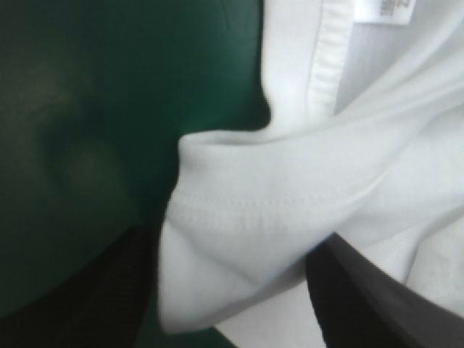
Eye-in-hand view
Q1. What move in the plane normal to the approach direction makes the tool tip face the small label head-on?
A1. 37 mm to the right and 73 mm up.

